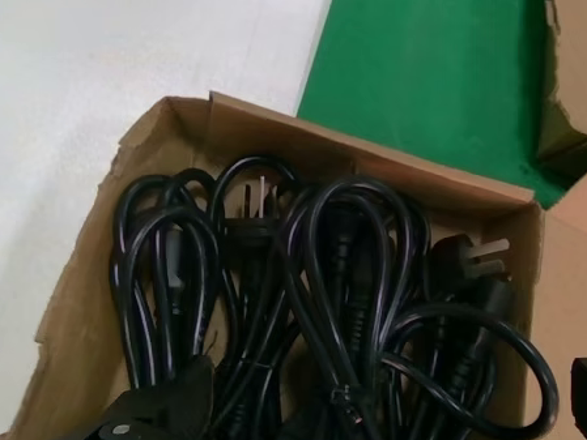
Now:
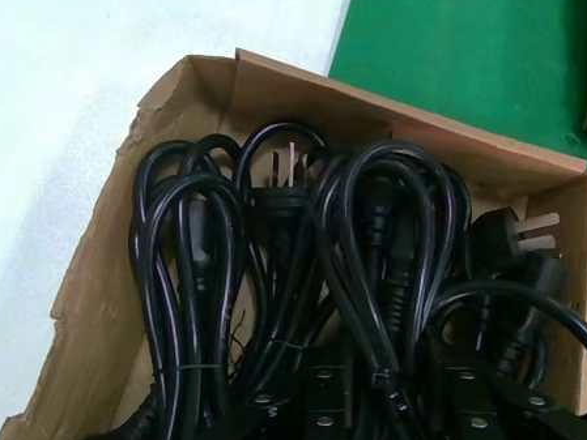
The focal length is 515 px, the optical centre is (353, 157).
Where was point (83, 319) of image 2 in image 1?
[65, 342]
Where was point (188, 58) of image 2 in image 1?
[166, 99]
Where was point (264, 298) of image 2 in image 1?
[236, 321]
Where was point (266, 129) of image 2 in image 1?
[238, 163]
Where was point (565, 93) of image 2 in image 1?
[520, 125]
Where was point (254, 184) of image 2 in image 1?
[227, 215]
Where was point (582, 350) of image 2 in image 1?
[526, 366]
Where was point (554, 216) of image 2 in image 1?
[505, 241]
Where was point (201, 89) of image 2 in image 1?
[178, 126]
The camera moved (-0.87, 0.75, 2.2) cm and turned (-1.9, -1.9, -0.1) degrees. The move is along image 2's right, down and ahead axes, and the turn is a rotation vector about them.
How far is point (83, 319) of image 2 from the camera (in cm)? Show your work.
Same point in image 1: (65, 342)
Lens distortion: small
Corrected for the turn = (65, 342) rotated by (1.9, 1.9, 0.1) degrees = (90, 319)
Parallax in x = 90 − 83 = 7 px, too small to triangulate
Depth by eye ≈ 19.7 cm
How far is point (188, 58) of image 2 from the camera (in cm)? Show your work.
Same point in image 1: (166, 99)
Lens distortion: small
Corrected for the turn = (166, 99) rotated by (1.9, 1.9, 0.1) degrees = (184, 82)
Parallax in y = 82 − 58 = 24 px
Pixels from centre = 82 − 157 = -75 px
Depth = (focal length × move down − pixels from centre × move ahead) / parallax = (515 × 0.75 − (-75) × 2.2) / 24 = (386.25 − (-165)) / 24 = 551.25 / 24 = 23.0 cm
